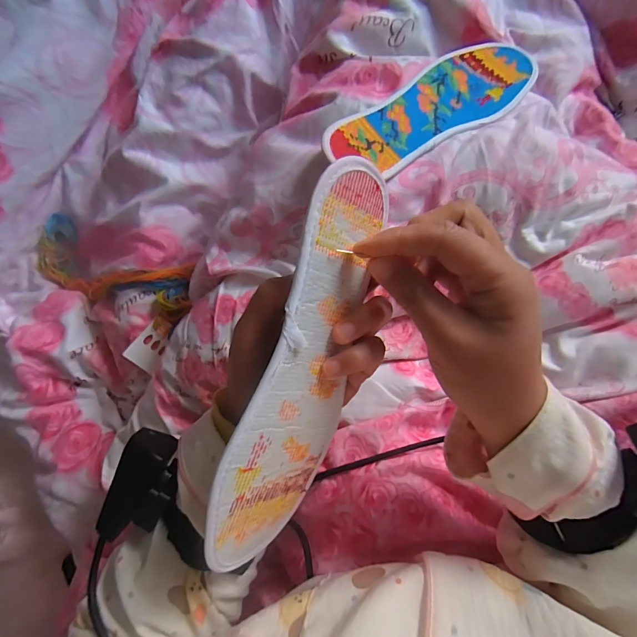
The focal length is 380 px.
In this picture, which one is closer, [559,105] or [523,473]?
[523,473]

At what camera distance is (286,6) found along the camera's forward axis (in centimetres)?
49.1

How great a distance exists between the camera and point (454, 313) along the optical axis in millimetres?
191

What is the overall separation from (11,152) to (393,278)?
609 mm

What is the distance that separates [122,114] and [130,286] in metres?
0.291

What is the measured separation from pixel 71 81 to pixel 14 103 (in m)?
0.081

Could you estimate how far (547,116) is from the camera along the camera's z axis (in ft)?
1.214

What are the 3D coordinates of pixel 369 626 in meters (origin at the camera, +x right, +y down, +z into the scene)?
(0.027, 0.162, 0.197)

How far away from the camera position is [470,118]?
338 millimetres

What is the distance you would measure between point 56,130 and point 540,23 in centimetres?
65.9

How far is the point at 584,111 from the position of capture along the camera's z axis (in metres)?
0.437

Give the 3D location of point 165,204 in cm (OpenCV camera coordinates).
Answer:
(-19.6, -14.6, 47.9)

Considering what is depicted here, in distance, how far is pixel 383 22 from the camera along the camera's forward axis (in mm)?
362

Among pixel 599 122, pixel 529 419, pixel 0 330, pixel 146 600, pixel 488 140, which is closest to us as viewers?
pixel 529 419

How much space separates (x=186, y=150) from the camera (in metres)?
0.489

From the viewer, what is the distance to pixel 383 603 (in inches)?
8.17

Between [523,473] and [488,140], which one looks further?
[488,140]

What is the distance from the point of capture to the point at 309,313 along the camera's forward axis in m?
0.199

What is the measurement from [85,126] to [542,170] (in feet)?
2.018

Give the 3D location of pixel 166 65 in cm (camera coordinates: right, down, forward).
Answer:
(-19.2, -31.9, 47.3)

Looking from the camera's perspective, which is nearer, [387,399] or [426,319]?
[426,319]

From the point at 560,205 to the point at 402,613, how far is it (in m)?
0.345

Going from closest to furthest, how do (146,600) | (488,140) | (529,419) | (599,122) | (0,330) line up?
(529,419) < (146,600) < (488,140) < (599,122) < (0,330)
